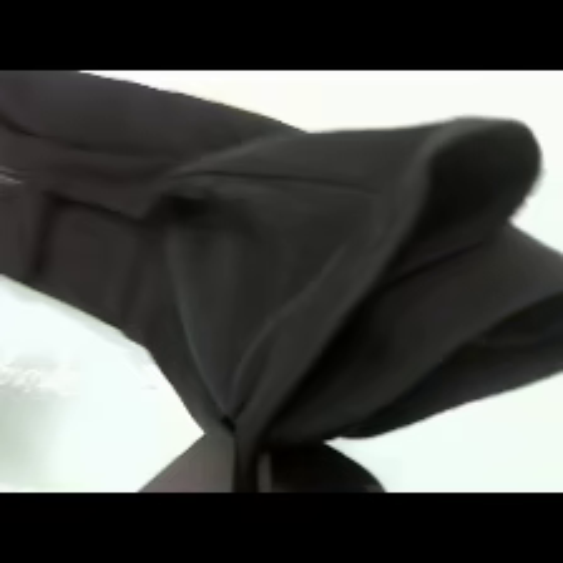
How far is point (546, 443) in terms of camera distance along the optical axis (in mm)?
336

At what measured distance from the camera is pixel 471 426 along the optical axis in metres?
0.35

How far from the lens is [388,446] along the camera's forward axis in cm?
37.6

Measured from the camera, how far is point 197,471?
0.14 m

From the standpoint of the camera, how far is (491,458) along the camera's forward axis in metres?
0.35

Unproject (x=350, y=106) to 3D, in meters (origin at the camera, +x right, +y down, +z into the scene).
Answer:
(0.069, -0.133, 0.373)

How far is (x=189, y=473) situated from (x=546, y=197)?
283 millimetres

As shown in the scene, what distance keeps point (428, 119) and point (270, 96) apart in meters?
0.11

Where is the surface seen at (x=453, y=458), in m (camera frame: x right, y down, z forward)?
(0.130, 0.091, 0.359)

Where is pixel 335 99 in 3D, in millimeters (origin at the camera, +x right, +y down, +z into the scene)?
(60, -140, 377)

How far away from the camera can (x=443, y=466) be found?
0.36 m

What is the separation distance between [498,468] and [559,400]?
5.4 centimetres

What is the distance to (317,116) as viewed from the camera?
1.253 feet

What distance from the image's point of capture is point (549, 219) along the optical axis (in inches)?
12.89

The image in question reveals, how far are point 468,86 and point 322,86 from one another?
9.1 cm

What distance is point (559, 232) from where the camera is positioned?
326 millimetres
